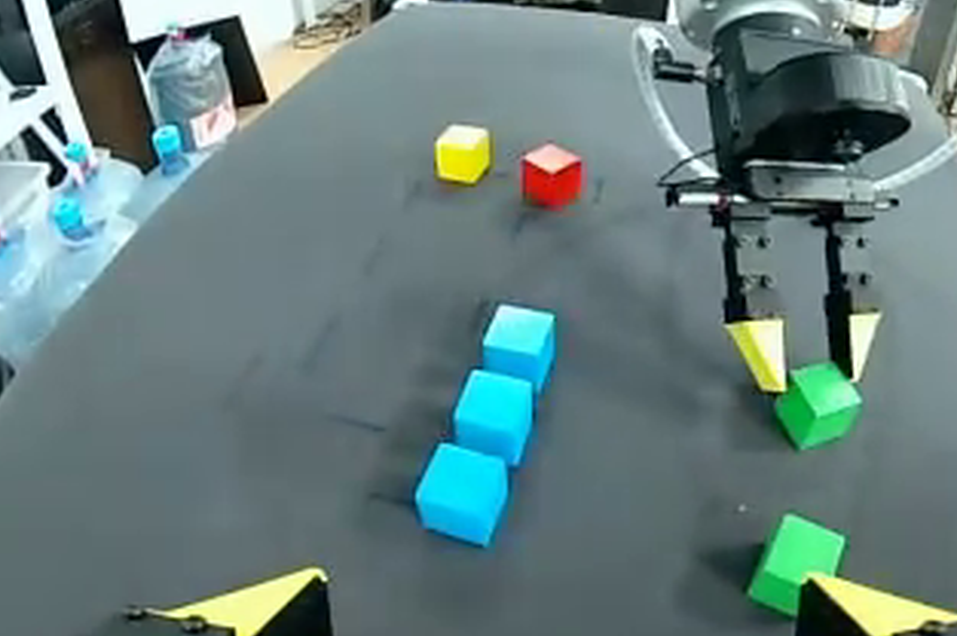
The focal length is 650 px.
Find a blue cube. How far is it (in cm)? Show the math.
Pixel: (466, 484)
Edges: (449, 532), (476, 451)
Span in the image = sqrt((476 - 449)^2 + (532 - 451)^2) = 85 px
Real span ≈ 3.7 cm
Distance from the camera = focal length * real span / span in the image = 650 * 3.7 / 85 = 28.3 cm
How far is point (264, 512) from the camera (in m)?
0.279
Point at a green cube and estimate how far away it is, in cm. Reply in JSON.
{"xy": [799, 548], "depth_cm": 24.5}
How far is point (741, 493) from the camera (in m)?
0.297
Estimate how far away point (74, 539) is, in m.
0.255
